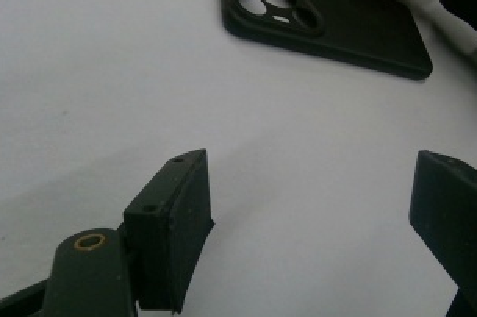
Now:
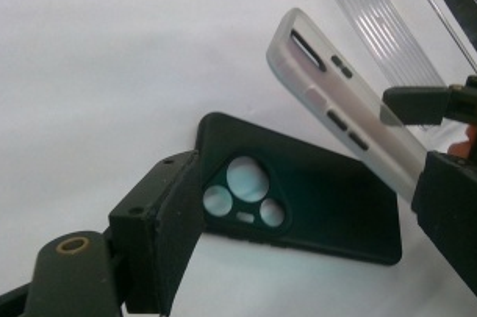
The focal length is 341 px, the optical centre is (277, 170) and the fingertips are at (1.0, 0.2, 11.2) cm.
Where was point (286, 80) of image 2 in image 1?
out of view
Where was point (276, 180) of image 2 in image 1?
out of view
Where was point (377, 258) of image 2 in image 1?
[412, 67]
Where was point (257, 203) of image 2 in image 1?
[288, 9]
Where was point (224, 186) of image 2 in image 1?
out of view
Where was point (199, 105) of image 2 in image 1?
out of view
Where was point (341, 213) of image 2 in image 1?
[367, 27]
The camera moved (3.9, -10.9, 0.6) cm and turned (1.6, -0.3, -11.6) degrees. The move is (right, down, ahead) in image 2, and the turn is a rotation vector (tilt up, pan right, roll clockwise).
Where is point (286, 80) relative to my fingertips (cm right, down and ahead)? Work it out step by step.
Same point in image 1: out of view, so can't triangulate
Depth by eye: about 12.9 cm
Right of the camera = (x - centre x) * depth / focal length = (286 - 277) * 12.9 / 341 = 0.3 cm
Down from the camera = (y - centre y) * depth / focal length = (80 - 170) * 12.9 / 341 = -3.4 cm
Offset = (right, down, depth) - fingertips = (0.3, -3.4, 12.9) - (1.0, 0.2, 11.2) = (-0.7, -3.6, 1.7) cm
Between the fingers? no
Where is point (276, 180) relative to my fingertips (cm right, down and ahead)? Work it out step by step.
Same point in image 1: out of view, so can't triangulate
Depth by eye: about 21.6 cm
Right of the camera = (x - centre x) * depth / focal length = (276 - 277) * 21.6 / 341 = -0.1 cm
Down from the camera = (y - centre y) * depth / focal length = (180 - 170) * 21.6 / 341 = 0.6 cm
Offset = (right, down, depth) - fingertips = (-0.1, 0.6, 21.6) - (1.0, 0.2, 11.2) = (-1.1, 0.4, 10.4) cm
Between the fingers? no
